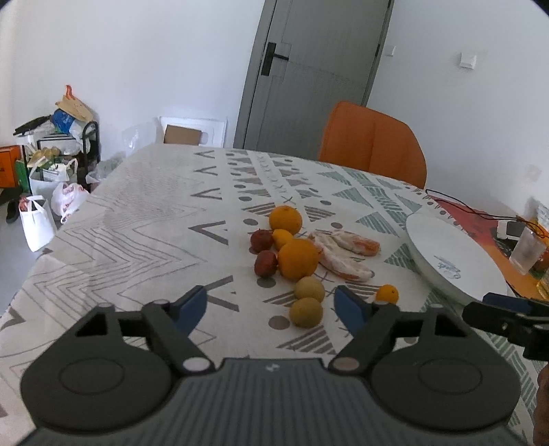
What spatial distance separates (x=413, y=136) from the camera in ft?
2.84

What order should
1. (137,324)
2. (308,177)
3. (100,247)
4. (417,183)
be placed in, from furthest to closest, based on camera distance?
(417,183) > (308,177) > (100,247) > (137,324)

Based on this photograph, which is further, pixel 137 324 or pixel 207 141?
pixel 207 141

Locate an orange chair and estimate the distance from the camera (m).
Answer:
(373, 148), 0.871 m

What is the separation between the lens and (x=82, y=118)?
1.20 metres

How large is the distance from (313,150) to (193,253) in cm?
173.2

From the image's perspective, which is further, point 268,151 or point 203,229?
point 268,151

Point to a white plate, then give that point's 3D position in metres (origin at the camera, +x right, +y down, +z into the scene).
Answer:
(449,257), at (0.296, 0.047, 0.351)

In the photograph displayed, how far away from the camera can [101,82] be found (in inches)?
48.21

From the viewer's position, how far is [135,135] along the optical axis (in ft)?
4.44

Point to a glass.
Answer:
[526, 252]

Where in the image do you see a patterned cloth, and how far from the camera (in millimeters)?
(154,226), 265 millimeters

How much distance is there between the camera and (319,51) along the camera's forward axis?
55.16 inches

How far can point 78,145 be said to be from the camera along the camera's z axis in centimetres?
124.0

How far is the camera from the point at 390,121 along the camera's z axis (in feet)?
2.83

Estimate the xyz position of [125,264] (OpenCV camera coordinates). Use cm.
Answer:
(-14.0, 3.3, 21.3)

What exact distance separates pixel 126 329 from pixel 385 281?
0.908ft

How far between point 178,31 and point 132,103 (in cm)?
57.3

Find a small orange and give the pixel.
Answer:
(387, 294)

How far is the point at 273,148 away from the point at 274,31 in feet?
2.79

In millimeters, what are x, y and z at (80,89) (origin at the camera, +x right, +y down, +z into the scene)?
(-1340, -976, 1192)

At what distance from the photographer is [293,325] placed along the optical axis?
20.7 centimetres
